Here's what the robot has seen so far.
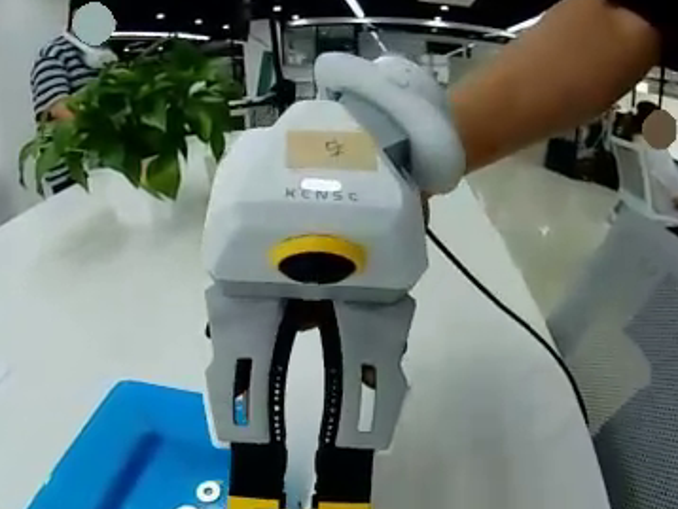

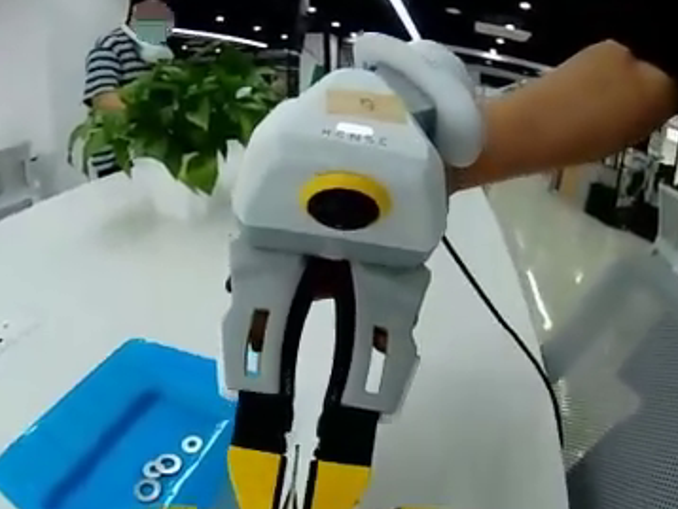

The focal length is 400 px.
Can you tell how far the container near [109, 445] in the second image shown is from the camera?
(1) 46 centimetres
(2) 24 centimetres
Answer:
(2)
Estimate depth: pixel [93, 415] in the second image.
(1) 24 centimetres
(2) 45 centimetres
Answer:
(1)
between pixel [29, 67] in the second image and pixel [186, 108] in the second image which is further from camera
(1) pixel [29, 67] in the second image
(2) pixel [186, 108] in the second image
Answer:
(1)
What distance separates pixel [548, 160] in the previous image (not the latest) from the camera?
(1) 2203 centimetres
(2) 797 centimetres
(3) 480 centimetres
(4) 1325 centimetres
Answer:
(3)
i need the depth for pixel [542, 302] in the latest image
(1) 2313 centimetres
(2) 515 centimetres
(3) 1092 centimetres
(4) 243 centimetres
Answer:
(4)
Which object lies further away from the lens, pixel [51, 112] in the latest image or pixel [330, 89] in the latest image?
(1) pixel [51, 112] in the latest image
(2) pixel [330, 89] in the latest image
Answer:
(1)
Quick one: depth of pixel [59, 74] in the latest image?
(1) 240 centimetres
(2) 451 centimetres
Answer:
(1)
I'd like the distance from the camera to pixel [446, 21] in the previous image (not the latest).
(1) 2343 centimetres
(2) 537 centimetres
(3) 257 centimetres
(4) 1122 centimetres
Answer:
(2)
